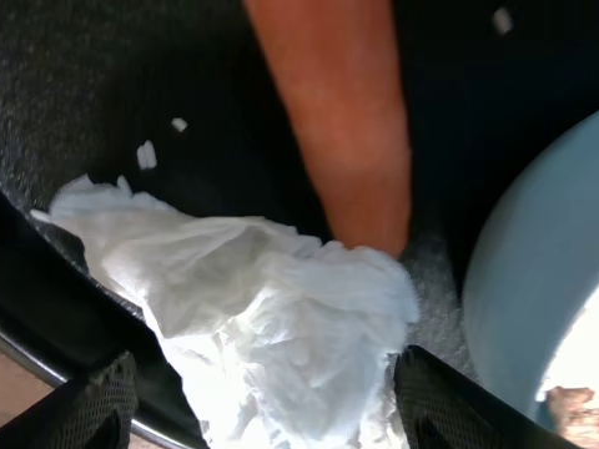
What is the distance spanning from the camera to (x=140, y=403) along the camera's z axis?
10.2 centimetres

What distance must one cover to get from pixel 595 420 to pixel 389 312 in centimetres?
6.2

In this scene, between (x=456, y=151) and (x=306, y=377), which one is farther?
(x=456, y=151)

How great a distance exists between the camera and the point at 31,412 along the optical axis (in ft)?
0.197

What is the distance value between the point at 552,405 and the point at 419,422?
4.2 cm

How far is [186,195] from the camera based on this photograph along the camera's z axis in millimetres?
97

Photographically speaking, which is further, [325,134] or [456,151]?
[456,151]

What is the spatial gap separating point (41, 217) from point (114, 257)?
0.98 inches

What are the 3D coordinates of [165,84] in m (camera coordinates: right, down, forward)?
(-0.030, -0.031, 0.087)

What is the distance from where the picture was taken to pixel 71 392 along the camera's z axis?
67 millimetres

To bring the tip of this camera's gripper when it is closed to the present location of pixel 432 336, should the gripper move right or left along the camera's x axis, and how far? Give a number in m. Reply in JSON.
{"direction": "right", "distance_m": 0.047}

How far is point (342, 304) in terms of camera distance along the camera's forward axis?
0.272ft

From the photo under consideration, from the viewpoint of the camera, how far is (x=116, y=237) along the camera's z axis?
0.287 feet

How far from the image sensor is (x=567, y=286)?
6.8 cm

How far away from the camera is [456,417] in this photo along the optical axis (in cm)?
7.0

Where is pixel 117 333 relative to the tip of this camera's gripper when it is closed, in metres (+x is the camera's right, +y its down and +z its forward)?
(-0.040, -0.005, 0.010)

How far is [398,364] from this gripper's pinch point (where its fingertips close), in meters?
0.031

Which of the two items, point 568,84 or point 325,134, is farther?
point 568,84

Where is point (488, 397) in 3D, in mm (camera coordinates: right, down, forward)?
(32, 29, 71)

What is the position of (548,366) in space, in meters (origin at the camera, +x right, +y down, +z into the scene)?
(0.039, 0.023, 0.067)

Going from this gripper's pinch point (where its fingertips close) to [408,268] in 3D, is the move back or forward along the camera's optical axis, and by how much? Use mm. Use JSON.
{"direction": "forward", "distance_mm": 18}

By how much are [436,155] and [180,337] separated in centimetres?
7.3

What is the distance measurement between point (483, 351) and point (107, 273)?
0.085 m

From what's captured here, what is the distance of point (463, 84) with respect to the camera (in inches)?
3.78

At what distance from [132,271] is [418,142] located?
73 millimetres
